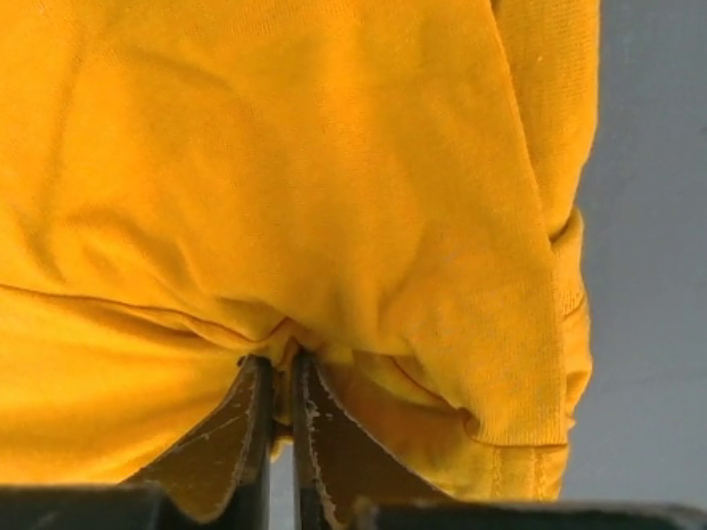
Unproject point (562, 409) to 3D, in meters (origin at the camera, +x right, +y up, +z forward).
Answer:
(0.043, -0.030, 0.133)

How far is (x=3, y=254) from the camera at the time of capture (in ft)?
0.409

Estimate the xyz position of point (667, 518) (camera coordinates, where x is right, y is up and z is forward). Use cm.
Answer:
(1.7, -1.4, 3.4)

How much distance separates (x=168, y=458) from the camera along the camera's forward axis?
3.24 inches

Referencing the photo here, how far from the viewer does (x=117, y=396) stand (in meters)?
0.144

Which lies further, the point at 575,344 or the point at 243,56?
the point at 575,344

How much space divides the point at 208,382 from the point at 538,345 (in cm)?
7.3

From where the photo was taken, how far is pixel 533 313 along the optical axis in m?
0.125

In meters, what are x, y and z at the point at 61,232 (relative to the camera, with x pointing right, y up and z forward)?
(-0.060, 0.007, 0.124)

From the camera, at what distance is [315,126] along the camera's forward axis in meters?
0.116

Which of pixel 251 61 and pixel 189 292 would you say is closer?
pixel 251 61

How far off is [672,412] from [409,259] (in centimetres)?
9.2

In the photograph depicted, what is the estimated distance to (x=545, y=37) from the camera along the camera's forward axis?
109 millimetres

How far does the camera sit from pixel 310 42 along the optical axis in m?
0.108

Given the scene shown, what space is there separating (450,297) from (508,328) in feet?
0.042

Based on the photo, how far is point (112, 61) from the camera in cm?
11.0

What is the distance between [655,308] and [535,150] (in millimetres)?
58

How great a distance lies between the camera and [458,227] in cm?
12.2

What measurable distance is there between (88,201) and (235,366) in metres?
0.048

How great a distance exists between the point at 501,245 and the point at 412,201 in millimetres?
19
